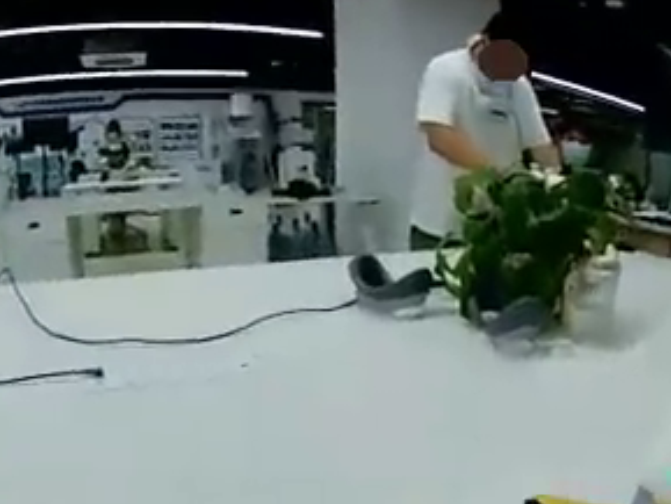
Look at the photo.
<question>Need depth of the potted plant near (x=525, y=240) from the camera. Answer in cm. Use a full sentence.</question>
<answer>Along the camera's viewing axis, the potted plant near (x=525, y=240) is 80 centimetres out.</answer>
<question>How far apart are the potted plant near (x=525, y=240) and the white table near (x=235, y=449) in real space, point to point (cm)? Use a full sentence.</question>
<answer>As the crow flies, the potted plant near (x=525, y=240) to the white table near (x=235, y=449) is 59 centimetres.</answer>
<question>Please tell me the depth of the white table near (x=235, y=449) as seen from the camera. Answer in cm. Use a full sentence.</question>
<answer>The distance between the lens and the white table near (x=235, y=449) is 46 centimetres.</answer>
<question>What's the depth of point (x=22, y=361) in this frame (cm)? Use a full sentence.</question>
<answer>Looking through the camera, point (x=22, y=361) is about 60 centimetres away.</answer>
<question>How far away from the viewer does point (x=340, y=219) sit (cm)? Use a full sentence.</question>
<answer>From the lens, point (x=340, y=219) is about 366 centimetres away.</answer>
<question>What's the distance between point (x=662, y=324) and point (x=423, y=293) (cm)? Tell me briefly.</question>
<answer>Straight-line distance, point (x=662, y=324) to point (x=423, y=293): 52 centimetres.</answer>
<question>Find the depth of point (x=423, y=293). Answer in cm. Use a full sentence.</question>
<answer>The z-distance from the camera to point (x=423, y=293) is 91 centimetres.</answer>
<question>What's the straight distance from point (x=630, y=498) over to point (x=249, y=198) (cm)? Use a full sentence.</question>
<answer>In the real scene, point (x=630, y=498) and point (x=249, y=198) are separated by 279 centimetres, point to point.</answer>
